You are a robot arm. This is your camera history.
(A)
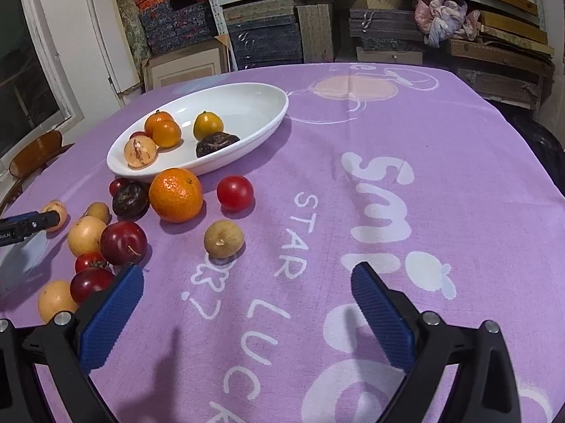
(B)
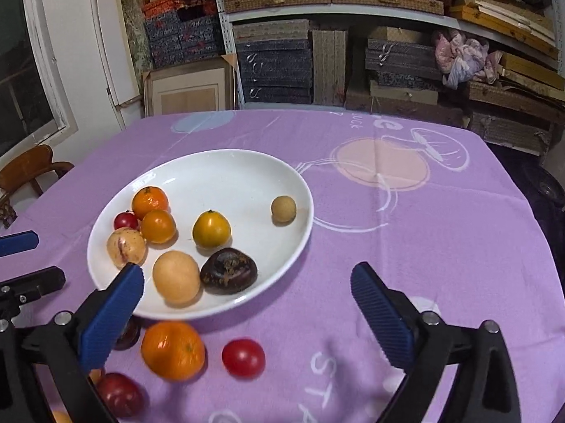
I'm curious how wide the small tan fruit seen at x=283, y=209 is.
About 0.028 m.

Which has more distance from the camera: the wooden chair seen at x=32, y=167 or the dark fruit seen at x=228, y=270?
I think the wooden chair.

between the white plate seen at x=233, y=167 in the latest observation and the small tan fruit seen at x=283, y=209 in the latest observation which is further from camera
My answer is the white plate.

